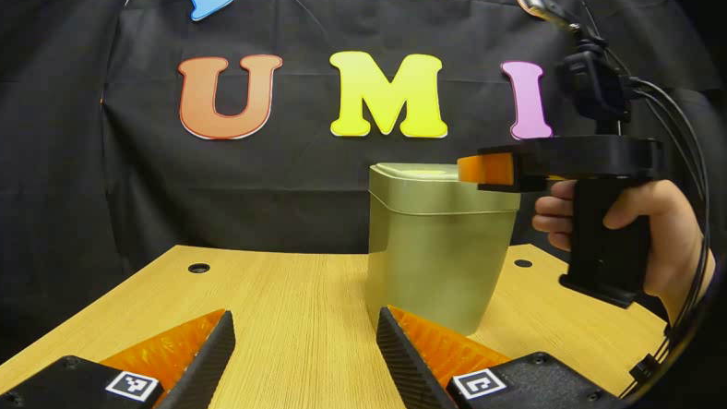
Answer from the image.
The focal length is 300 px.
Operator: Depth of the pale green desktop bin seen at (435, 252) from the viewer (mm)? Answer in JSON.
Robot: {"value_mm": 333}
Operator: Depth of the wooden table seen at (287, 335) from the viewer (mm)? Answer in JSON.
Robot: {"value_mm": 379}
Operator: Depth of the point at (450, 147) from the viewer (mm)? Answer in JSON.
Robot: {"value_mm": 789}
